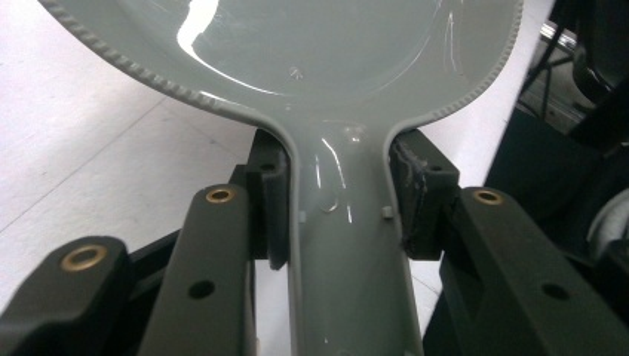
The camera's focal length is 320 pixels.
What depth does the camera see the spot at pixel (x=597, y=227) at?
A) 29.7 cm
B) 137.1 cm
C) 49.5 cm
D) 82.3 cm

A

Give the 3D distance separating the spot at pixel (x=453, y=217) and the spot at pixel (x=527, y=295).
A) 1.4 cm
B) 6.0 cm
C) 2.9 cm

C

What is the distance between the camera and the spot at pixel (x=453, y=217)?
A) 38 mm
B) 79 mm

B

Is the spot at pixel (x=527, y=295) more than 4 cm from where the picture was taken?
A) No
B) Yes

B

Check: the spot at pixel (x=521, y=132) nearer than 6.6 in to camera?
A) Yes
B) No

B

